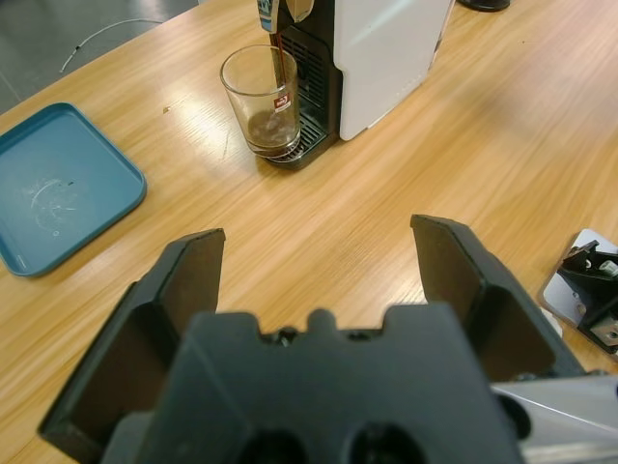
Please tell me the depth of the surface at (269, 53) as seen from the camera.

I'd say 283 mm.

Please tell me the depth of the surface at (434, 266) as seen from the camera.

I'd say 108 mm.

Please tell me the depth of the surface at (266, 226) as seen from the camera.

I'd say 320 mm.

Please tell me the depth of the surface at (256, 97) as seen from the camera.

I'd say 257 mm.

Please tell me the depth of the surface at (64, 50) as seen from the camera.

I'd say 1707 mm.

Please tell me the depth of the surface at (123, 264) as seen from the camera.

I'd say 304 mm.

